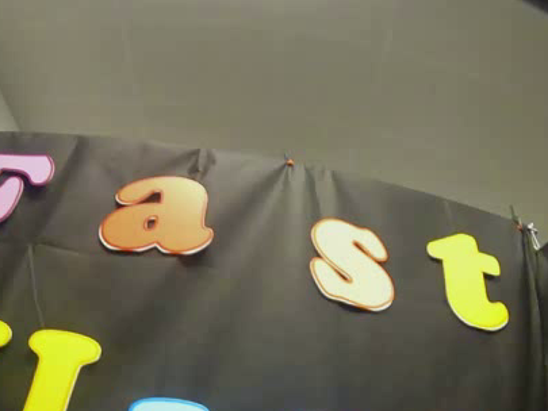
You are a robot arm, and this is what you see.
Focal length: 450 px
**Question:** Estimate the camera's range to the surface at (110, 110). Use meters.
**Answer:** ~2.388 m

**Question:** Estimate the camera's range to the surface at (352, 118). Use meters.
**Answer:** ~2.377 m

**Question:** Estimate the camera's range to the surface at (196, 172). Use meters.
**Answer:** ~1.017 m

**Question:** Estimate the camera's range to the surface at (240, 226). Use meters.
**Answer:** ~0.902 m

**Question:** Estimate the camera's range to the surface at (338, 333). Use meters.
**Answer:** ~0.739 m

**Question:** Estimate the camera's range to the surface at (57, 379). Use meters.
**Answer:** ~0.590 m

